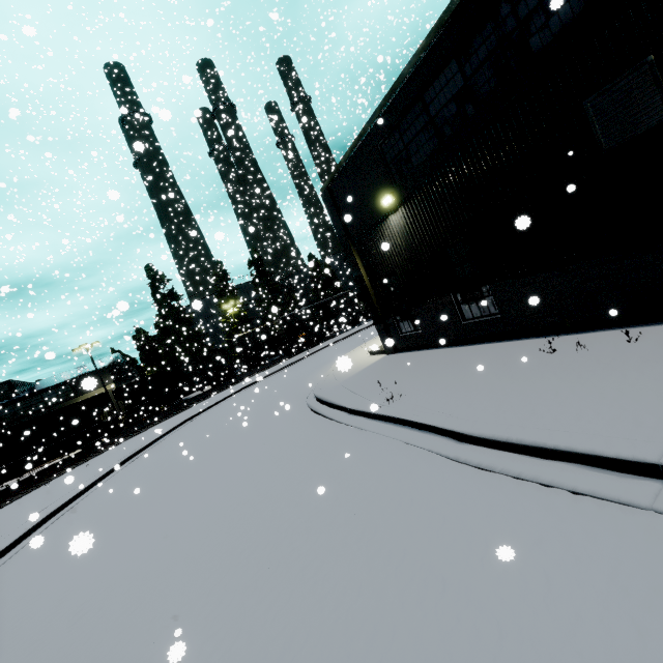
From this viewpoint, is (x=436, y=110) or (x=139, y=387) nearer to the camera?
(x=436, y=110)

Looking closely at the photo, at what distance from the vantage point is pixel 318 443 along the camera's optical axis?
27.4 feet

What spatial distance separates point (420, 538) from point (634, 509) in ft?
6.97

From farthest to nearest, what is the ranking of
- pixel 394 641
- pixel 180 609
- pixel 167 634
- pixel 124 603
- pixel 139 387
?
pixel 139 387, pixel 124 603, pixel 180 609, pixel 167 634, pixel 394 641

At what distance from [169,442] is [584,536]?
61.2 ft

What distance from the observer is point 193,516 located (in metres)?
7.16

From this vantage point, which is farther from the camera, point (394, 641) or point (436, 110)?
point (436, 110)

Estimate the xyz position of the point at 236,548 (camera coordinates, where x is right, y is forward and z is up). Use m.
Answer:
(-1.51, 5.27, -3.45)

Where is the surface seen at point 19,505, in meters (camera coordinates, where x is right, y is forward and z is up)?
(-15.30, 16.23, -8.50)

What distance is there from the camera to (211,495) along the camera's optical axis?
310 inches

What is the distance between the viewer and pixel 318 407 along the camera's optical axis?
11.5 m

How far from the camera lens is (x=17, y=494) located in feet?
66.5

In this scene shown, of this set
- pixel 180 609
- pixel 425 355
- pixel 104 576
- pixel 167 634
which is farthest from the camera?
pixel 425 355

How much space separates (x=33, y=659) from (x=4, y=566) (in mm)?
6716

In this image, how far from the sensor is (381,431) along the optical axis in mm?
7242

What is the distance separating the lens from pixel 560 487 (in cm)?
371

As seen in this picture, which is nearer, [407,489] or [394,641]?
[394,641]

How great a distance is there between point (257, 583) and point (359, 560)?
1.45 m

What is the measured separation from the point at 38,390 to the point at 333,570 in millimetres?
46186

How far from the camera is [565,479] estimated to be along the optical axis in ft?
12.4

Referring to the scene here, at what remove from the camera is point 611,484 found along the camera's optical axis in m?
3.45

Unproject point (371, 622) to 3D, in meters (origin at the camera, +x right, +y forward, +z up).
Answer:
(0.38, 3.14, -2.75)

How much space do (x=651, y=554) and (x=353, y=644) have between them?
2633 mm
